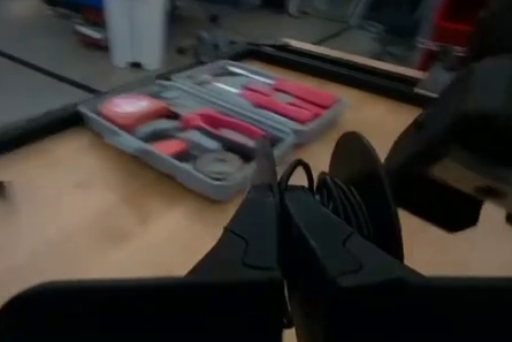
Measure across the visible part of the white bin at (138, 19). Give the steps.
Real size: about 39.7 cm
Opposite edges: (106, 18), (166, 21)
Size in the image = sqrt((166 - 106)^2 + (21 - 18)^2) = 60 px
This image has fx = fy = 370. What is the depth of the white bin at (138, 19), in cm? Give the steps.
Distance from the camera = focal length * real size / size in the image = 370 * 39.7 / 60 = 244.8 cm
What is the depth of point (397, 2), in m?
2.909
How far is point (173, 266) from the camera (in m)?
0.251
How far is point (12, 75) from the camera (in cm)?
240.6
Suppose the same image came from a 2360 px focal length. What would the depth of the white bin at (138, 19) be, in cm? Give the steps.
Distance from the camera = focal length * real size / size in the image = 2360 * 39.7 / 60 = 1561.5 cm
